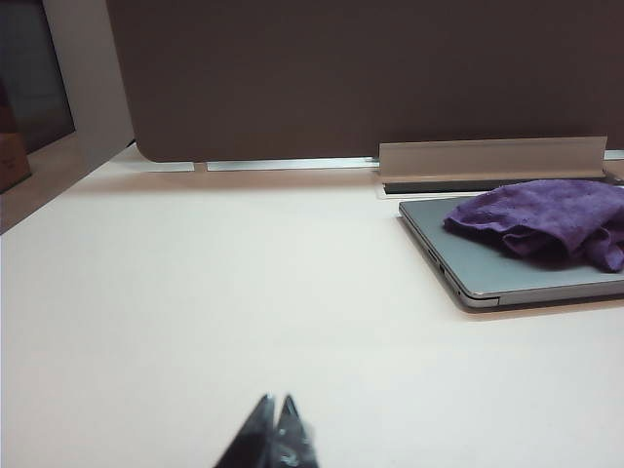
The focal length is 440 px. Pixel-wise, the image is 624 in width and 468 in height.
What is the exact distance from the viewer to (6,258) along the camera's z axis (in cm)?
52.0

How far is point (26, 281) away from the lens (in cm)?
47.2

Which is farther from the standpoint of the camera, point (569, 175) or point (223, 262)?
point (569, 175)

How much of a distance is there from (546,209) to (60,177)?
3.07 meters

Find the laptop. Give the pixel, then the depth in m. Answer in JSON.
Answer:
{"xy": [507, 277], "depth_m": 0.415}

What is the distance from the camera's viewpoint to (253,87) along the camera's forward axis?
728 mm

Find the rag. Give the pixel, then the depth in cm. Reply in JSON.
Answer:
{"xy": [546, 219], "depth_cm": 43.6}

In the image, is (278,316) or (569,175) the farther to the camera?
(569,175)

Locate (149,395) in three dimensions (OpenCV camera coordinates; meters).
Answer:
(-0.124, 0.116, 0.322)

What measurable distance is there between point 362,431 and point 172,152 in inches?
24.92

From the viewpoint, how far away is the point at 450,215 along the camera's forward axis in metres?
0.51

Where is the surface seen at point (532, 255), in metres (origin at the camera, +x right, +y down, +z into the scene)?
(0.214, 0.021, 0.449)

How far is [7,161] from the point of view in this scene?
270.4cm

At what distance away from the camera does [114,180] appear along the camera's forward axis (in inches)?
30.11

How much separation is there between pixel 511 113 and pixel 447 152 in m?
0.13

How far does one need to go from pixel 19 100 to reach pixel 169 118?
3.01 metres

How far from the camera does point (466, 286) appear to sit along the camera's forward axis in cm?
40.2

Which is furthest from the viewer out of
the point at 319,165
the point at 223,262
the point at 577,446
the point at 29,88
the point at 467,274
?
the point at 29,88

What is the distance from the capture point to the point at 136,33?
0.69 m
